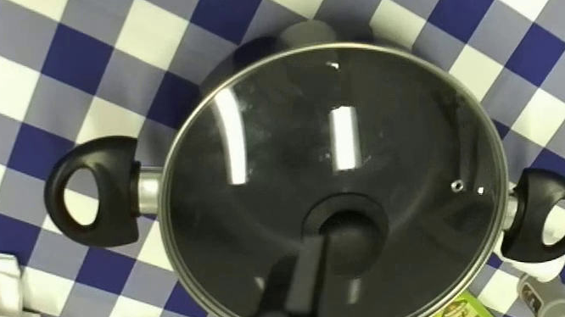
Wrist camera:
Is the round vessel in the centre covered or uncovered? Covered with a lid
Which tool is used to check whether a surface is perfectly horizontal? A spirit level
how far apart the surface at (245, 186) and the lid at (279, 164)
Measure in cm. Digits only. 3
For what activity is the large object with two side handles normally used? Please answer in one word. Cooking
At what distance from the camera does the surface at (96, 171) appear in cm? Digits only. 43
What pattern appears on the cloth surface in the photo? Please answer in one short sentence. The surface has a blue and white checkered pattern.
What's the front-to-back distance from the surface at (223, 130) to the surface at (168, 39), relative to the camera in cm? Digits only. 9
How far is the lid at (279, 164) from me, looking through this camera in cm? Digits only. 42
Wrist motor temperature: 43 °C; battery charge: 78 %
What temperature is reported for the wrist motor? 43 °C
